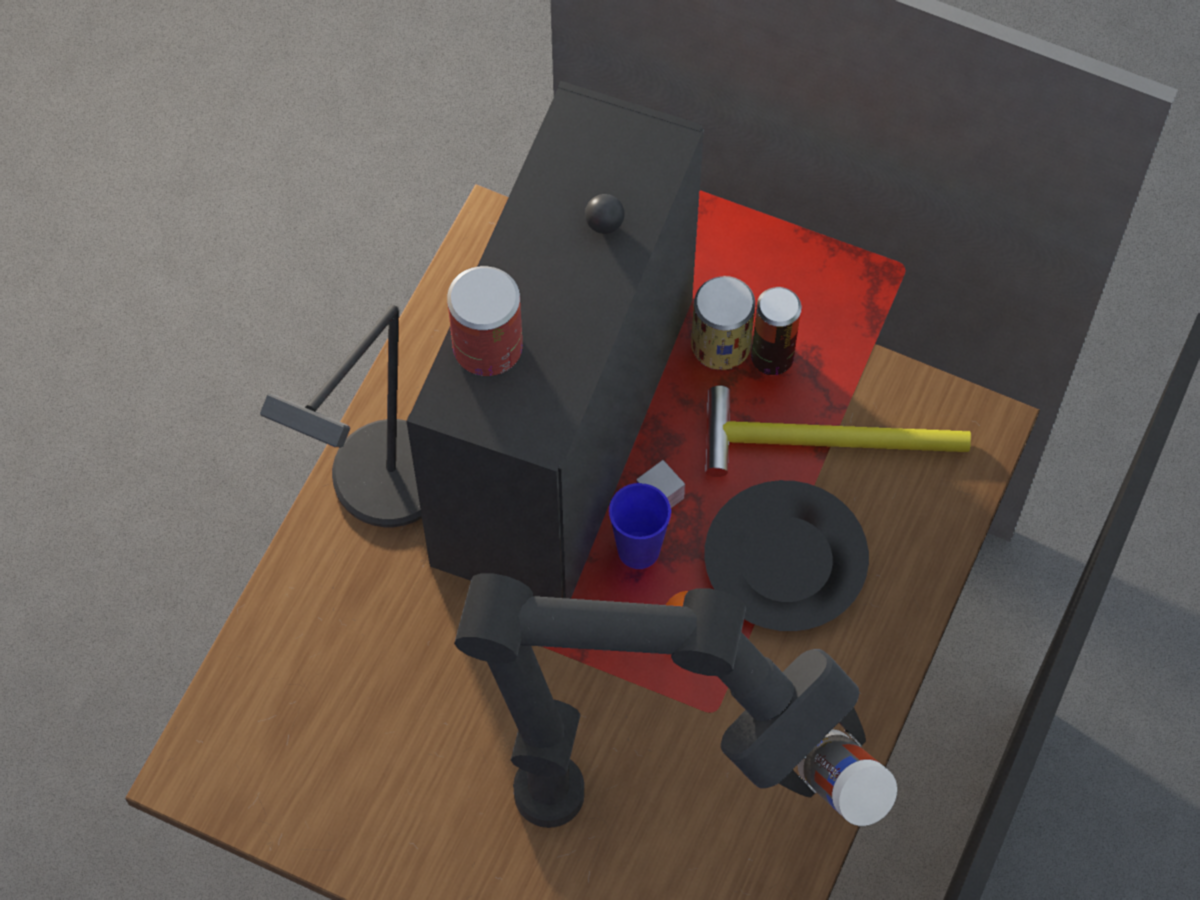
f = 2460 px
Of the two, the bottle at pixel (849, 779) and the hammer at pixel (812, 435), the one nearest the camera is the bottle.
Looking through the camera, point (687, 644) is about 2.4 m away.
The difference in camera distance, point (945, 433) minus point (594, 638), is 0.6 m.
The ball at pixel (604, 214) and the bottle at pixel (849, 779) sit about 0.7 m from each other.
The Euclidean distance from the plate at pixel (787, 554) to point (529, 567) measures 0.3 m.
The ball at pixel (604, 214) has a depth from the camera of 2.6 m.
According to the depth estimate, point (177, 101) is 4.3 m from the camera.
